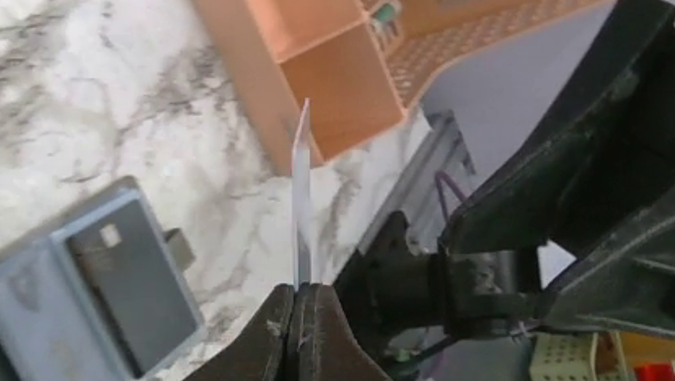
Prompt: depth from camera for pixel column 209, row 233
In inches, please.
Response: 18.3 in

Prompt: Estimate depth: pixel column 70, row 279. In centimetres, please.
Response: 35.2 cm

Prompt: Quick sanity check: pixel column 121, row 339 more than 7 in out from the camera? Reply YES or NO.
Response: YES

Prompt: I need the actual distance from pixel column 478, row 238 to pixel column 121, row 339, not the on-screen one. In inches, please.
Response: 8.5 in

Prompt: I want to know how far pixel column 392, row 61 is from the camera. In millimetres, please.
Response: 706 mm

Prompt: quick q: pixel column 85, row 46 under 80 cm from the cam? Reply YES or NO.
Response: YES

